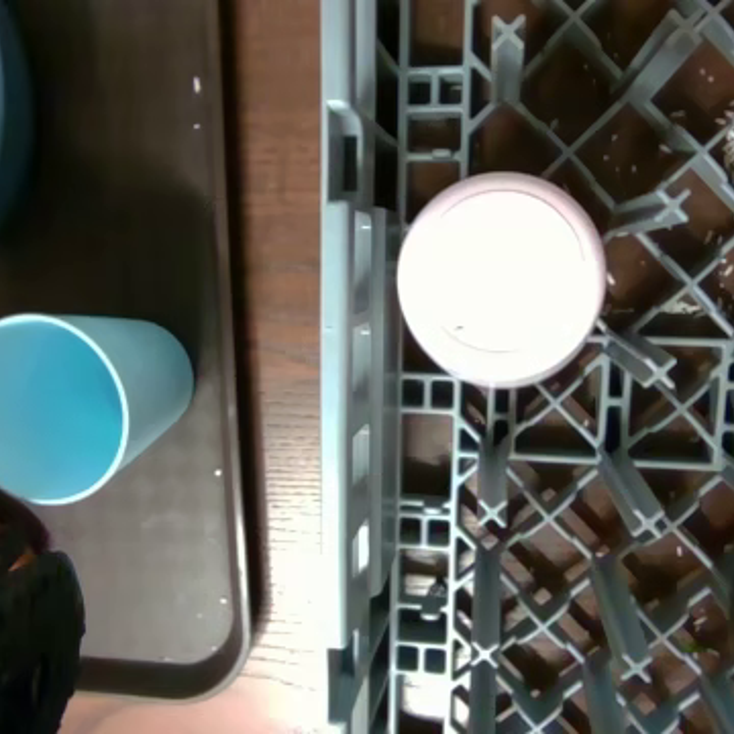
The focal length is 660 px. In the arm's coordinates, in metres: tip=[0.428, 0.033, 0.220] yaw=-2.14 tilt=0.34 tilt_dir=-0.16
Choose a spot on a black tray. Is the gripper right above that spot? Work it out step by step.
Black tray: pixel (111, 247)
Spot straight below the gripper: (461, 389)
Offset right in the picture ≈ -0.177 m
Offset up in the picture ≈ 0.066 m
Picture right, in the arm's axes = (cos(yaw), sin(yaw)) = (cos(-2.14), sin(-2.14)) = (-0.539, -0.842)
Picture up, in the arm's axes = (-sin(yaw), cos(yaw)) = (0.842, -0.539)
Move = offset right × picture right + offset up × picture up = -0.177 × (-0.539, -0.842) + 0.066 × (0.842, -0.539) = (0.151, 0.113) m
Target = tip + move = (0.428, 0.033) + (0.151, 0.113) = (0.579, 0.146) m
Length of the move = √(0.151² + 0.113²) = 0.189 m
Lined up (within 0.02 m)? 0.189 ≥ 0.02, so no
